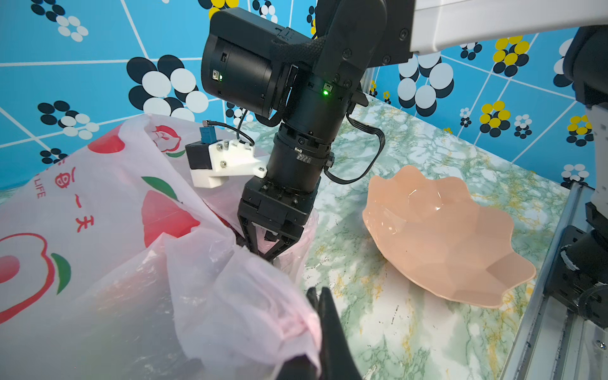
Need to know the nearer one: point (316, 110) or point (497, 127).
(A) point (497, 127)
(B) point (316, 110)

(B)

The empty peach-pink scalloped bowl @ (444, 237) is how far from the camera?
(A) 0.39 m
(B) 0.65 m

(A)

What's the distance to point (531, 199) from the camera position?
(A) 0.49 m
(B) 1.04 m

(A)

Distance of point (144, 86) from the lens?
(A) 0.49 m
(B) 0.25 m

(A)

